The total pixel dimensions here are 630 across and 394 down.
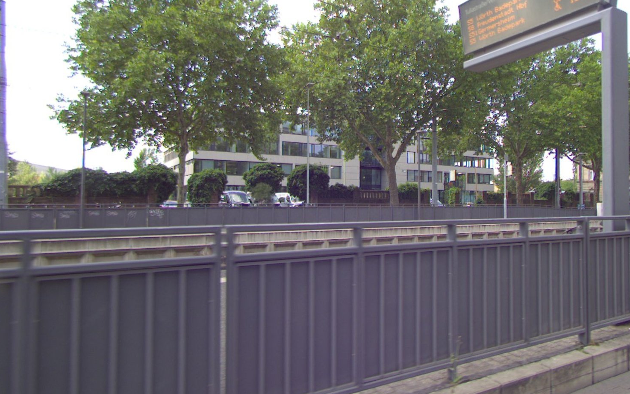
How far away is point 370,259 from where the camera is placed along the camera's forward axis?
22.4 feet

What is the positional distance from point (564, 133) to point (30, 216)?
119ft

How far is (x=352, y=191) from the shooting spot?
41704mm

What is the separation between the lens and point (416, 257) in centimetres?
702

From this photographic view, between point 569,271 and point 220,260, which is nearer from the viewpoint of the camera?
point 569,271

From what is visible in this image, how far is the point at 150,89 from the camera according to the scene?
768 inches

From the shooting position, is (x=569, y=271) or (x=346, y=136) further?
(x=346, y=136)

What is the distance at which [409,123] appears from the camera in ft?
103

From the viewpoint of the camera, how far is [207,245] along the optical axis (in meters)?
12.5

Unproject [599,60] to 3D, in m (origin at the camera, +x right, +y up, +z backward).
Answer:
(2.60, 1.19, -3.71)

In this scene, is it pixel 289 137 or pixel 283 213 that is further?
pixel 289 137

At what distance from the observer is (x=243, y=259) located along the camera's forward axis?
11.9 metres

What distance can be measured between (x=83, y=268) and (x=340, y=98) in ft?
62.0

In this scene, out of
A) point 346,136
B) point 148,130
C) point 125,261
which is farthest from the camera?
point 346,136

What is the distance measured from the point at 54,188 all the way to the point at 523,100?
1481 inches

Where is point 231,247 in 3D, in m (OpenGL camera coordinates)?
(-2.51, -1.46, -12.87)

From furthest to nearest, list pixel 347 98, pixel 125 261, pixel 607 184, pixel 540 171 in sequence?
pixel 540 171, pixel 347 98, pixel 125 261, pixel 607 184

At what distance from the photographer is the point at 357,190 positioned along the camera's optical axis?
42.2 m

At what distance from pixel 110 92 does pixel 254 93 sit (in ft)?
23.9

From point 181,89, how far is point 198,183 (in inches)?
431

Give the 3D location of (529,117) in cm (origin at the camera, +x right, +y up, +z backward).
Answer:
(1803, 643, -3452)

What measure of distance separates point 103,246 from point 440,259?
8698mm

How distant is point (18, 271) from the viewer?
31.9 ft
